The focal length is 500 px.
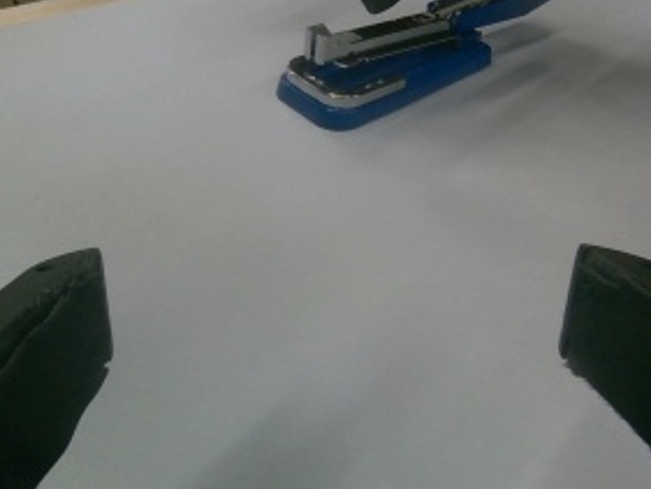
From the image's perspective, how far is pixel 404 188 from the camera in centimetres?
22.6

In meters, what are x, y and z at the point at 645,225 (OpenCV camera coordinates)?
(0.134, -0.008, 0.221)

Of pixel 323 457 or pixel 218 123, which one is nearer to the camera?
pixel 323 457

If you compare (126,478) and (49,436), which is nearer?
(49,436)

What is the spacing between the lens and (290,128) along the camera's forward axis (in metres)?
0.254

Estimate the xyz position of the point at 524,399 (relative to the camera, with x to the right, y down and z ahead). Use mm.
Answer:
(60, 47, 159)

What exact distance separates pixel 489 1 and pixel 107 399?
0.982ft

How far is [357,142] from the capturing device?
9.80 inches

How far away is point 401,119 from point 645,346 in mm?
204

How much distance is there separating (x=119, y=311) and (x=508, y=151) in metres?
0.193

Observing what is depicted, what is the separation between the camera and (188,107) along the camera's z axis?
0.263 metres

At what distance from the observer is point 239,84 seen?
283 mm

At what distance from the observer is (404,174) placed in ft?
0.766

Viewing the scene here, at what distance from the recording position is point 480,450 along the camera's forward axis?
0.480 feet

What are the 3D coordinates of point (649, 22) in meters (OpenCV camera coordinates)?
(0.238, -0.165, 0.386)

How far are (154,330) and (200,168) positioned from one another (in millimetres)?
89

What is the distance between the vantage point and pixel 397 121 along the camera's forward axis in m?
0.265

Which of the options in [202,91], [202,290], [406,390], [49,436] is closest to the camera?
[49,436]

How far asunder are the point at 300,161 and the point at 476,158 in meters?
0.085

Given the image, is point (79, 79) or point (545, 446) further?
point (79, 79)

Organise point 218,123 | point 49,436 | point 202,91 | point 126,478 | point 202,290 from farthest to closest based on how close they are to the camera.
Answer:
point 202,91 → point 218,123 → point 202,290 → point 126,478 → point 49,436

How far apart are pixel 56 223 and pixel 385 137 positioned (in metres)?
0.157

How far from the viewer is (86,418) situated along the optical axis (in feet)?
0.463
